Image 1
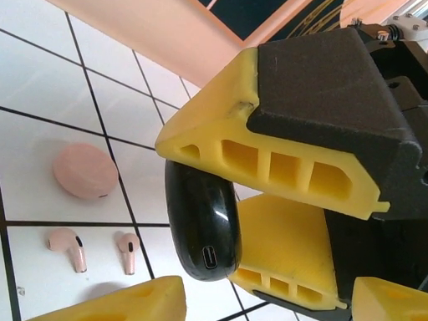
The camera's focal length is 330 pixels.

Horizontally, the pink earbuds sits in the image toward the left.
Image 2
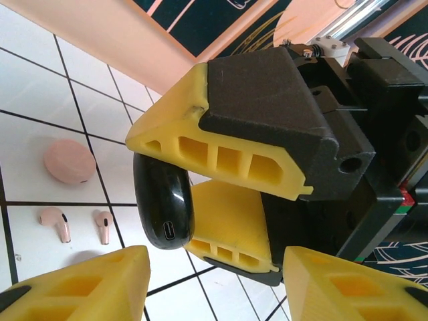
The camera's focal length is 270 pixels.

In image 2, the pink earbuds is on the left.
